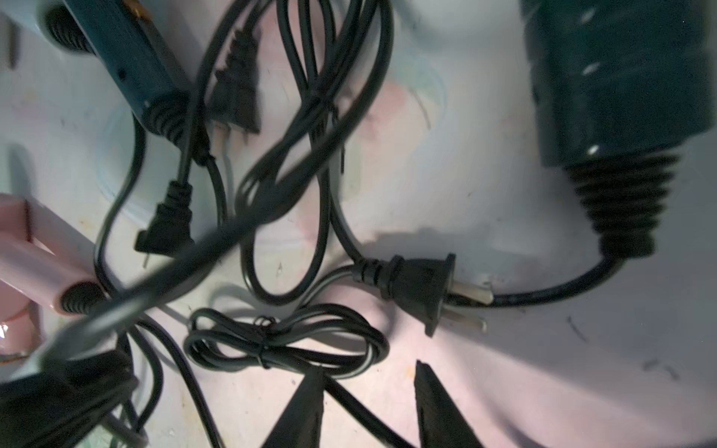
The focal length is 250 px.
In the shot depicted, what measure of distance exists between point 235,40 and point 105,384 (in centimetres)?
14.9

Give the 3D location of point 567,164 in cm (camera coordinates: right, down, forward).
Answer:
(5.6, -1.7, 6.8)

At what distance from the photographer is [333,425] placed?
0.139m

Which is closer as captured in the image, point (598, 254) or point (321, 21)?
point (598, 254)

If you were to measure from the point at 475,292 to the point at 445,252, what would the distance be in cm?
1.8

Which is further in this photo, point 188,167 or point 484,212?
point 188,167

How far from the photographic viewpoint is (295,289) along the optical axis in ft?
0.439

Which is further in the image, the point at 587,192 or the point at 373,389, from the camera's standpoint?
the point at 373,389

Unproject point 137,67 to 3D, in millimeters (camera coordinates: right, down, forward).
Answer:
(-108, -74, 121)

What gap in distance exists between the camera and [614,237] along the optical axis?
7.0 cm

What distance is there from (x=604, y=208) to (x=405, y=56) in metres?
0.084

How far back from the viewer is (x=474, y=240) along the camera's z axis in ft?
0.329

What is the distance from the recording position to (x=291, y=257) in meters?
0.137

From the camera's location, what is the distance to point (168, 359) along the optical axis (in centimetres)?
19.4

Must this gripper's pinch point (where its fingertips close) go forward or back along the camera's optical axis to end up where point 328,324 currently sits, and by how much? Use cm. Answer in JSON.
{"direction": "forward", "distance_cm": 2.6}

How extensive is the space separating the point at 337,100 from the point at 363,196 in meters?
0.043

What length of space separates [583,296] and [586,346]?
0.017m

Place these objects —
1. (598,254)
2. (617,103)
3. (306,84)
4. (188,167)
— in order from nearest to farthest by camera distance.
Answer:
1. (617,103)
2. (598,254)
3. (306,84)
4. (188,167)

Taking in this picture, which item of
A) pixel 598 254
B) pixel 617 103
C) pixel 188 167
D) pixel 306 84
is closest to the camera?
pixel 617 103

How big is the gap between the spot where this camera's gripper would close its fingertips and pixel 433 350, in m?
0.036

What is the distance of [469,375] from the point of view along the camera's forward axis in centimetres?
10.7

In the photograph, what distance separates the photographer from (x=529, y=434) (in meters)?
0.101

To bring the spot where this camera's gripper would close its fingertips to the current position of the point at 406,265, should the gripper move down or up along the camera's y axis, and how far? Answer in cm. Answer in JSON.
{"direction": "up", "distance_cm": 3.8}

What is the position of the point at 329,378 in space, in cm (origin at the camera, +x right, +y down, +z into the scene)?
(-1.5, 6.5, 11.9)

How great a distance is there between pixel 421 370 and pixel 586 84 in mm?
88

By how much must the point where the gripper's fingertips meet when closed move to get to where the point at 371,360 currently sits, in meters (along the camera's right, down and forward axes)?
(0.004, 0.005, 0.021)

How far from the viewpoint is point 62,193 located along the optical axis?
0.229 metres
